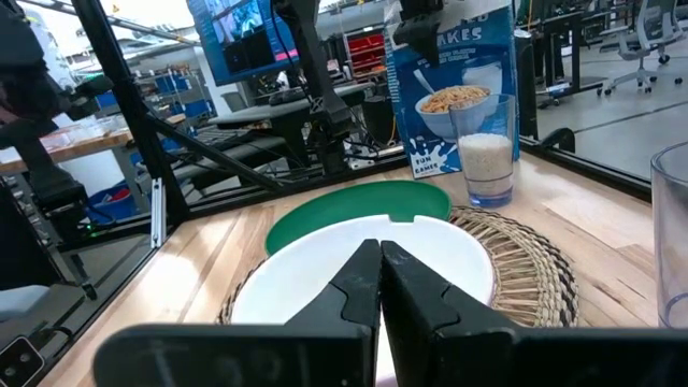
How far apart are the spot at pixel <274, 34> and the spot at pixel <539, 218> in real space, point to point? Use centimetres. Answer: 105.5 cm.
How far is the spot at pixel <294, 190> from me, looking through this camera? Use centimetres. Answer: 77.5 cm.
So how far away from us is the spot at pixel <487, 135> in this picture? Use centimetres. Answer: 47.0 cm.
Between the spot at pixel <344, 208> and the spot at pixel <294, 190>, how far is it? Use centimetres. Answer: 23.4 cm.
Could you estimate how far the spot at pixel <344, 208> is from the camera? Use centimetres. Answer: 57.4 cm.
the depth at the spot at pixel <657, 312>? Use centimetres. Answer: 26.8 cm.
